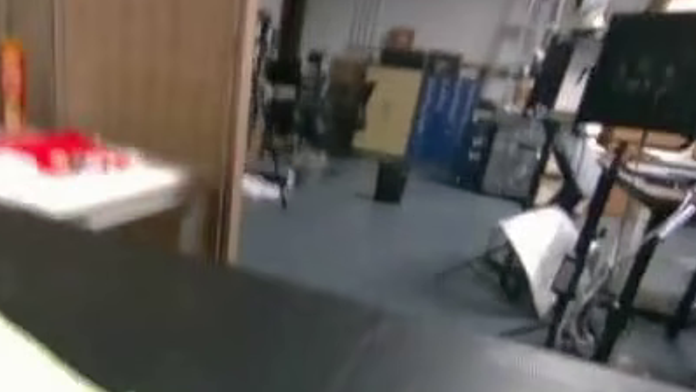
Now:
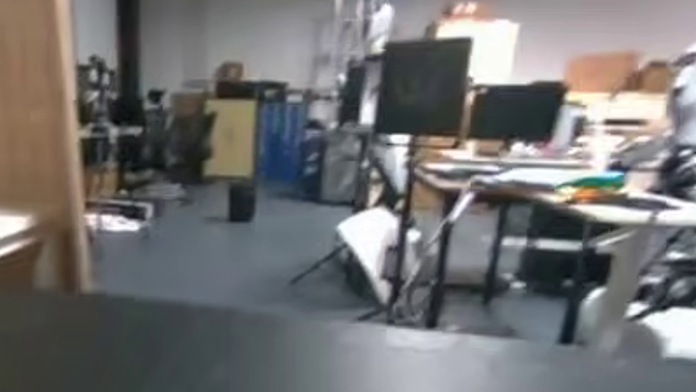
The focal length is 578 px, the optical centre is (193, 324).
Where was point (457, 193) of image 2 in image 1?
[673, 204]
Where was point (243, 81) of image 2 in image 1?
[413, 50]
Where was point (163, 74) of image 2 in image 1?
[326, 35]
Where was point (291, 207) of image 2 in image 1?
[446, 194]
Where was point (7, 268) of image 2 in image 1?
[153, 223]
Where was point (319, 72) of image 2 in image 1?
[502, 46]
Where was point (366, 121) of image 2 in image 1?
[565, 106]
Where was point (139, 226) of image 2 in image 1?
[278, 194]
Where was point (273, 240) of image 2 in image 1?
[420, 227]
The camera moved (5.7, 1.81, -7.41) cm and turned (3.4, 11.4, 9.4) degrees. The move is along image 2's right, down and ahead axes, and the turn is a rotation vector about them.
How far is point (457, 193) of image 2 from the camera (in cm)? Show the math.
Same point in image 1: (673, 204)
Lens distortion: too large to triangulate
Estimated depth ≈ 205.8 cm
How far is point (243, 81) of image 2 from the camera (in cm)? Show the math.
Same point in image 1: (413, 50)
Lens distortion: small
Without the rotation = (413, 50) rotated by (-3.4, -11.4, -9.4) degrees = (245, 81)
Parallax in x = 245 − 243 = 2 px, too small to triangulate
Estimated depth ≈ 714.2 cm
